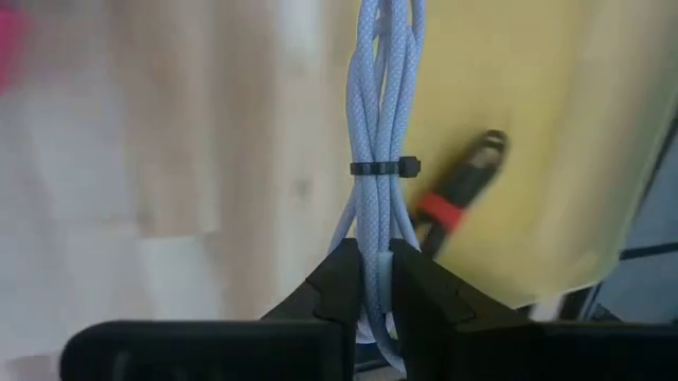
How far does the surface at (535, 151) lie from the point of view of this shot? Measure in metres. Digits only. 0.277
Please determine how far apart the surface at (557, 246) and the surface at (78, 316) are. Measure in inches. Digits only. 14.2
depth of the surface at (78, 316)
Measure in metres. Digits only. 0.217
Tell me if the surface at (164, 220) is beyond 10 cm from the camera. yes
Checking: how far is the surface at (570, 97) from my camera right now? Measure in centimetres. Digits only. 26.2
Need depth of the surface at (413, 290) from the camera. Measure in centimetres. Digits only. 7.7
